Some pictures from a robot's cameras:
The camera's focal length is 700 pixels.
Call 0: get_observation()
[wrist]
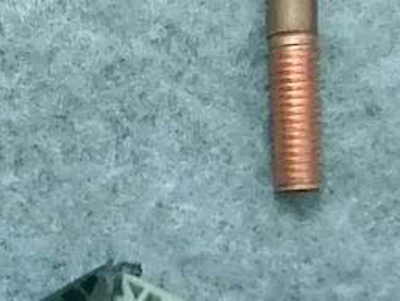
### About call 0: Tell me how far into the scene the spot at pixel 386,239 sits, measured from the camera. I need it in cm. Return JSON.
{"result_cm": 13.7}

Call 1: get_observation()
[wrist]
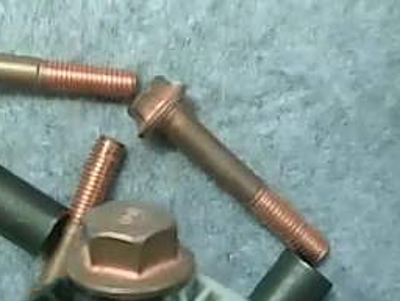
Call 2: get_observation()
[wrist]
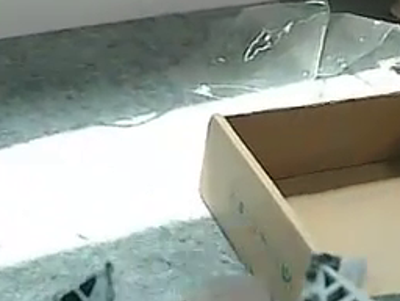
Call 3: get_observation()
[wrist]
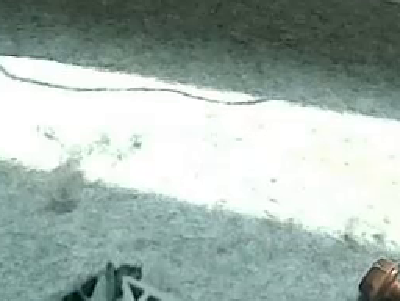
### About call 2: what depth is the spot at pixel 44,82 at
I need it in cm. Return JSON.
{"result_cm": 46.3}

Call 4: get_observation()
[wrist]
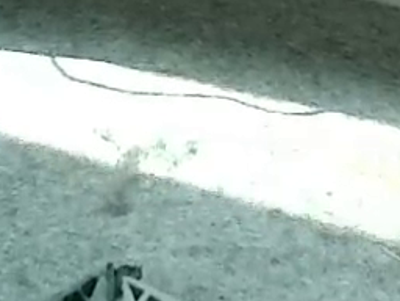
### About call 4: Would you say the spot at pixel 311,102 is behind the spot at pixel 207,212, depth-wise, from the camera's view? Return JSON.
{"result": true}

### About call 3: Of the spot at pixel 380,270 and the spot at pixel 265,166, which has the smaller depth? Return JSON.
{"result": "spot at pixel 380,270"}

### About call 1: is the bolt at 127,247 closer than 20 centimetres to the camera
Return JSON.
{"result": true}

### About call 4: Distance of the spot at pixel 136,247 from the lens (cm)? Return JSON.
{"result_cm": 27.9}

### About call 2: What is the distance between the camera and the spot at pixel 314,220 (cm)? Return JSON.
{"result_cm": 37.9}

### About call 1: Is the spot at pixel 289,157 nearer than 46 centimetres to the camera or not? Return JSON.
{"result": true}

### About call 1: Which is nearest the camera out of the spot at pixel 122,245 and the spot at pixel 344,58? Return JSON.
{"result": "spot at pixel 122,245"}

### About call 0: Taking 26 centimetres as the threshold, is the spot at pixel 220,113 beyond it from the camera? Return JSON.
{"result": false}

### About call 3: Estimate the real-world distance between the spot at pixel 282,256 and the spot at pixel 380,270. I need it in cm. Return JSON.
{"result_cm": 3.9}

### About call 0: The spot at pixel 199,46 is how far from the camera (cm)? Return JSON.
{"result_cm": 14.2}

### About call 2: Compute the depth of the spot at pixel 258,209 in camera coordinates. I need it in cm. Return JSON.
{"result_cm": 32.2}

